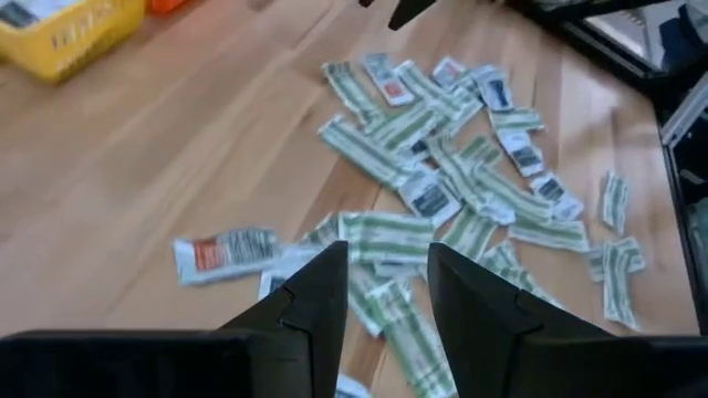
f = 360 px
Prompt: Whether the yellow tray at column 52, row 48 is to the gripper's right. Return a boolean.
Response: False

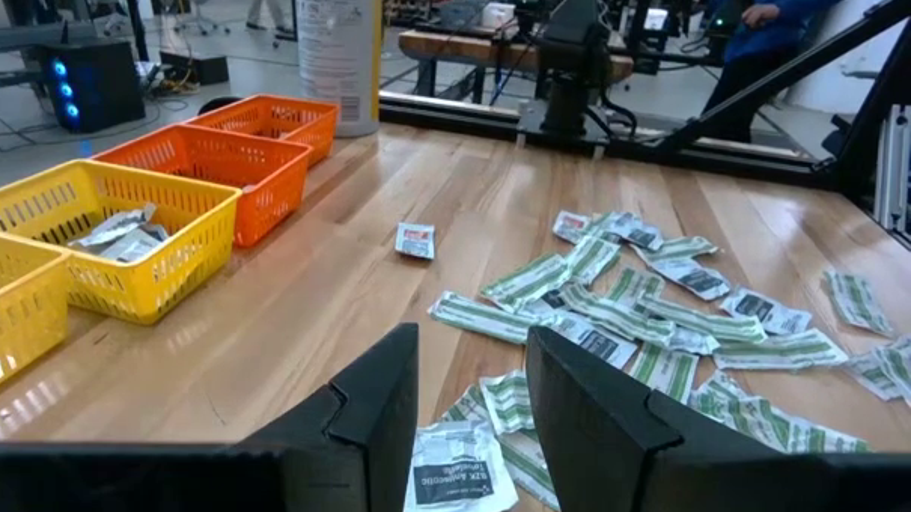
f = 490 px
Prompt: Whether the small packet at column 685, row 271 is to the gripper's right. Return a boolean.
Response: True

